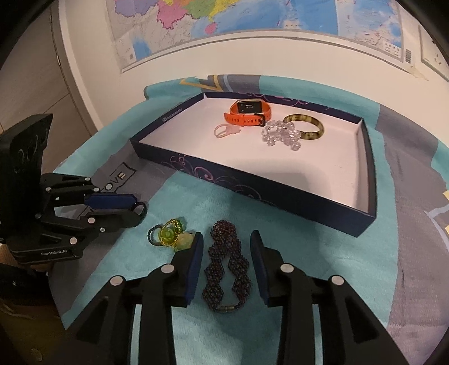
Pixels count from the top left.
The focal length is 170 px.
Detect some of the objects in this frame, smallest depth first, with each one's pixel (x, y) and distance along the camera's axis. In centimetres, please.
1. dark beaded bracelet: [223, 233], 13.7 cm
2. brown patterned bangle: [305, 135], 19.7 cm
3. clear crystal bead bracelet: [274, 131], 20.6 cm
4. pink hair tie: [230, 129], 23.3 cm
5. orange smartwatch: [253, 112], 26.5 cm

